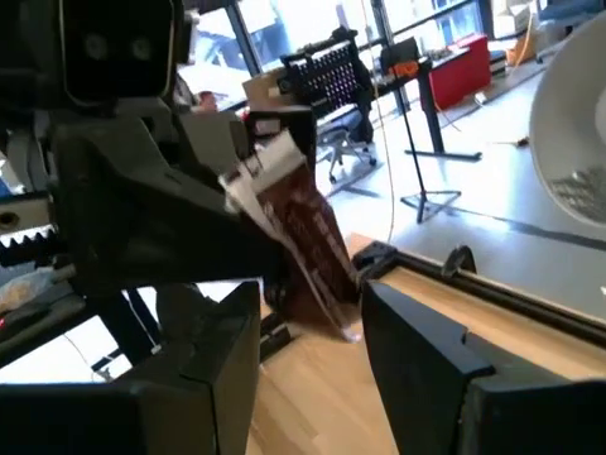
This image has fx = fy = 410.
Question: How far away does the spot at pixel (489, 119) sit from the point where this was shot? Tell me briefly.
Answer: I'd say 393 cm.

Question: From the camera, how far is the spot at pixel (28, 296)? Tell me briefly.
Answer: The depth is 101 cm.

Question: What's the range from the camera to the spot at pixel (394, 24)? Tell me briefly.
Answer: Somewhere near 424 cm.

Question: how far is the spot at pixel (28, 296) from the spot at pixel (466, 195) in real life
Tell me briefly.
Answer: About 262 cm, straight-line.

Question: Can you tell if the spot at pixel (462, 34) is closer to the camera than the spot at pixel (258, 426)? Yes or no?
Answer: no

Question: How far off is the spot at pixel (437, 431) from whoever took this picture? Tell me briefly.
Answer: It's about 7 cm away.

